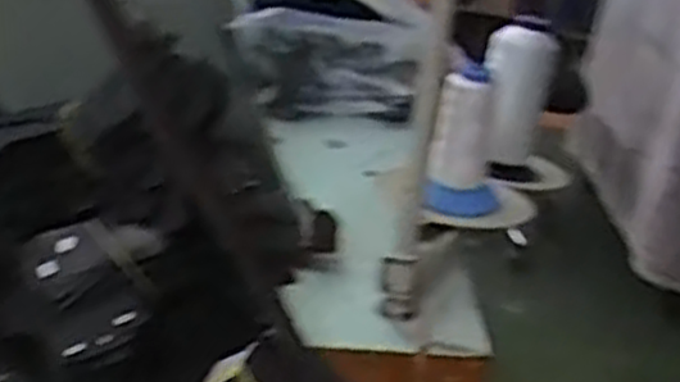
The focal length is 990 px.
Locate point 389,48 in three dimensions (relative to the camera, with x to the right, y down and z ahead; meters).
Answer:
(0.056, -0.162, 1.127)

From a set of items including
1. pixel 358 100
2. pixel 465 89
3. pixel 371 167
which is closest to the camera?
pixel 465 89

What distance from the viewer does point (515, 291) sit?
8.153 feet

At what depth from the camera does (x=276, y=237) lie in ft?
2.109

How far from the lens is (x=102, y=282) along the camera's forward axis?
58.4cm

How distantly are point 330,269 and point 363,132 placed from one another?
1.054 feet

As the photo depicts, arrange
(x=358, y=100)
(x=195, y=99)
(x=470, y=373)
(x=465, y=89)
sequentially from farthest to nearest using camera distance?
(x=358, y=100) > (x=465, y=89) > (x=470, y=373) > (x=195, y=99)

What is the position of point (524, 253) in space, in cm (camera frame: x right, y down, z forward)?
(46.5, 15.7, 254.6)

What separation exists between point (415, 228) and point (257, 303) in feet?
0.568

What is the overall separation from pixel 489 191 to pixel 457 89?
0.309 feet

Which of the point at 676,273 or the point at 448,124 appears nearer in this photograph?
the point at 448,124

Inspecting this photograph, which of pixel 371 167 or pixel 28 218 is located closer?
pixel 28 218

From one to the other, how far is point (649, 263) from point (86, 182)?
2166 mm

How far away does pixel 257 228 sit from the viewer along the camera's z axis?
24.86 inches

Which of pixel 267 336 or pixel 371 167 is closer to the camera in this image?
pixel 267 336

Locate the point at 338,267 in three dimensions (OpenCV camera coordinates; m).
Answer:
(-0.002, 0.061, 0.791)

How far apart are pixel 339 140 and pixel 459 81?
31.6 cm

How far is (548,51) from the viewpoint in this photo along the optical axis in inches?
35.58

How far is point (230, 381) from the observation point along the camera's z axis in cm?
55.1

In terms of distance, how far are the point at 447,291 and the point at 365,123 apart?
0.385m

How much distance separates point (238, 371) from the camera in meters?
0.555

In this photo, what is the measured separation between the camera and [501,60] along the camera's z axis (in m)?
0.922

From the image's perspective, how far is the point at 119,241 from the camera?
0.590 meters
